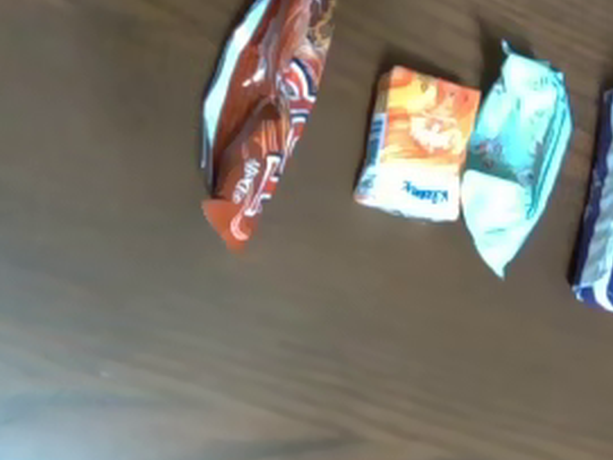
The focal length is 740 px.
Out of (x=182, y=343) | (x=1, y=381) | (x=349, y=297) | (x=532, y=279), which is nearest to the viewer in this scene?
(x=1, y=381)

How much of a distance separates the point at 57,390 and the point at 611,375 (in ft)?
1.110

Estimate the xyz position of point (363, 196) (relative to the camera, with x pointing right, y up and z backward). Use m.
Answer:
(0.029, 0.018, -0.394)

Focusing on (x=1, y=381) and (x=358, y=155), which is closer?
(x=1, y=381)

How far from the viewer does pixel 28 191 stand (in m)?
0.357

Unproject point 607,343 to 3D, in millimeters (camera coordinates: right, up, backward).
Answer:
(190, -72, -472)

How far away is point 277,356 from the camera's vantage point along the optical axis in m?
0.399

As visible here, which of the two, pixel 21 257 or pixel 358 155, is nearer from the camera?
pixel 21 257

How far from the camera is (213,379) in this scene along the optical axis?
0.387m

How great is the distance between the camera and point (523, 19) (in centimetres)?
45.1

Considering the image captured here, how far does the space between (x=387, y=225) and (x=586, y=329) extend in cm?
15.2

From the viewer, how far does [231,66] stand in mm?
380

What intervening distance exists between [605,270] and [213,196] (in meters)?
0.228

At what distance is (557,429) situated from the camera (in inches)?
18.12

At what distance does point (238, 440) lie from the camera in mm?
392

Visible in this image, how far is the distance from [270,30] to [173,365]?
0.180 meters

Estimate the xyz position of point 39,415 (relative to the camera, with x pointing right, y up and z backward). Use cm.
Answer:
(-13.4, -9.3, -35.8)

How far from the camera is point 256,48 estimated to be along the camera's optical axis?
380 millimetres

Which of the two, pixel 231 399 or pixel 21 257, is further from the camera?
pixel 231 399

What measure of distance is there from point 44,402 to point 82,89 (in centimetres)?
15.8

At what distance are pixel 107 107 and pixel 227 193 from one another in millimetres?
76

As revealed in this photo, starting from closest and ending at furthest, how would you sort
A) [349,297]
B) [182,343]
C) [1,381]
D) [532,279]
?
[1,381] → [182,343] → [349,297] → [532,279]

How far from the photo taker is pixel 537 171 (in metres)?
0.399
